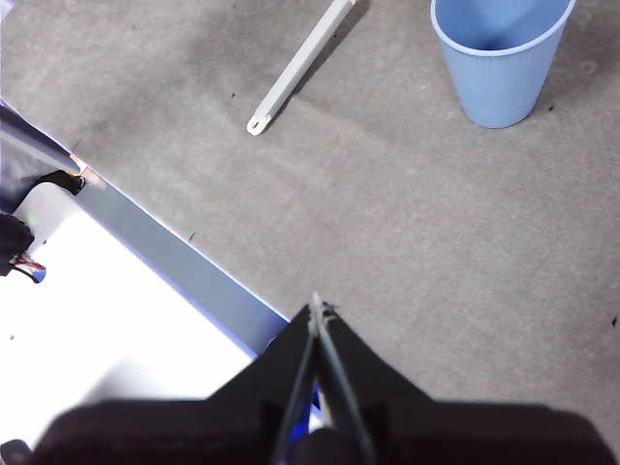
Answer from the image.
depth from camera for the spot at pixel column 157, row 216 Maybe 441 millimeters.
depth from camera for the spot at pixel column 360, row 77 Maybe 411 millimeters.
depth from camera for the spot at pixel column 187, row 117 Maybe 470 millimeters.
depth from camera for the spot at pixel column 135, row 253 Maybe 440 millimeters.
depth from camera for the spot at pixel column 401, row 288 Maybe 339 millimeters.
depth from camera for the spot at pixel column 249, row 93 Maybe 451 millimeters.
